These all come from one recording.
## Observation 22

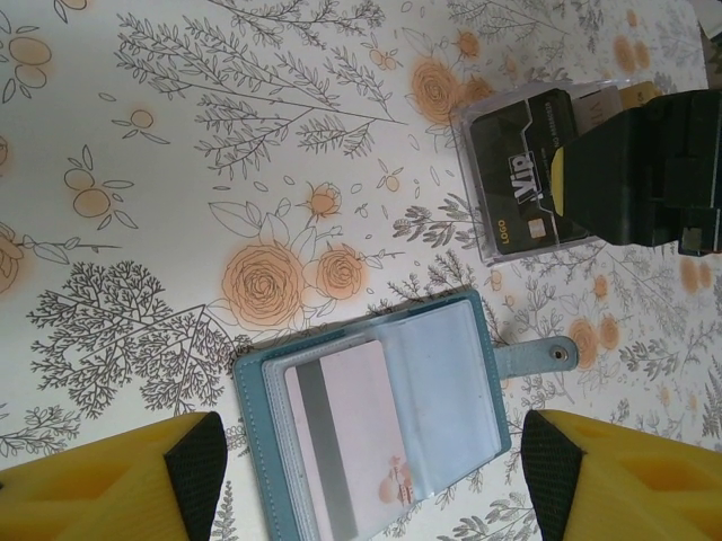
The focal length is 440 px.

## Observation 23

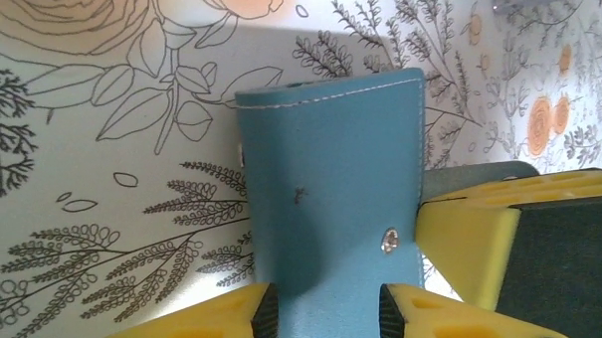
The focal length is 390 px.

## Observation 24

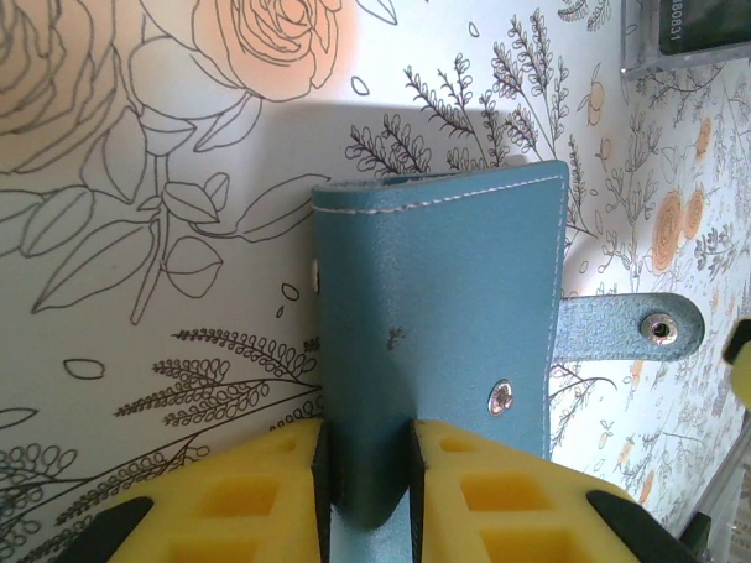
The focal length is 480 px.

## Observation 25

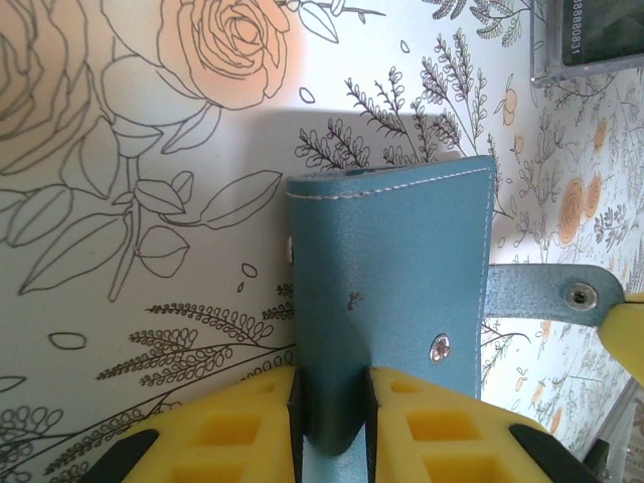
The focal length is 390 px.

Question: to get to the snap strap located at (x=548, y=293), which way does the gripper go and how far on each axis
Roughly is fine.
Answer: Right: 0.07 m, up: 0.00 m and forward: 0.04 m

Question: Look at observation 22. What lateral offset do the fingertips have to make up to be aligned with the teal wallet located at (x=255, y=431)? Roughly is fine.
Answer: Left: 0.05 m

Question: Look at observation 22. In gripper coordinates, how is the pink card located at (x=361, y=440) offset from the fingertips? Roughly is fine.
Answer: Left: 0.00 m, down: 0.09 m and forward: 0.09 m

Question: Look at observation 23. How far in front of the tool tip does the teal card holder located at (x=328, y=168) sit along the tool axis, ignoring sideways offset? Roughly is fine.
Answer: Approximately 0.02 m

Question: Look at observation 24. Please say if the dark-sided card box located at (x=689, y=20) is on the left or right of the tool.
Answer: Right

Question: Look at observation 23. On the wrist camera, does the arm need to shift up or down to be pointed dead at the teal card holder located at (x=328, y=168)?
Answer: Up

